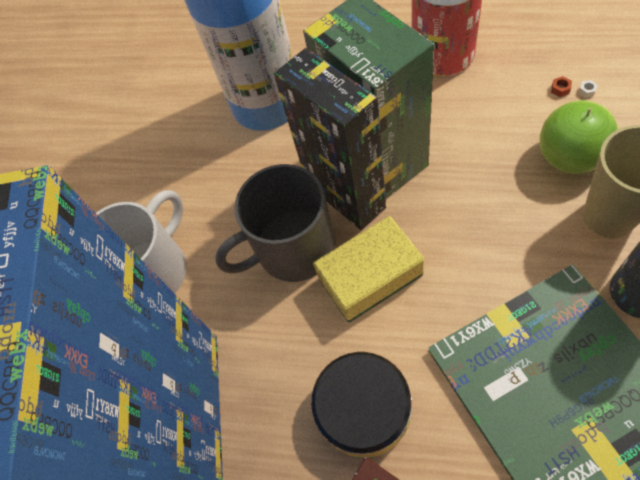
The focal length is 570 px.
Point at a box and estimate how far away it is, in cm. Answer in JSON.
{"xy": [385, 75], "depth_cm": 45.7}
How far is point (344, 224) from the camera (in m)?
0.60
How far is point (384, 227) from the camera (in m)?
0.55
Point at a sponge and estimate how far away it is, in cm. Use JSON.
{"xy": [369, 268], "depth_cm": 53.2}
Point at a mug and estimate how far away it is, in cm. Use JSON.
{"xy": [281, 216], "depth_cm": 61.2}
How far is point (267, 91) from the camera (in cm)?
61.9
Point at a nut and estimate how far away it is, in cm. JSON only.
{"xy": [561, 82], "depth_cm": 63.9}
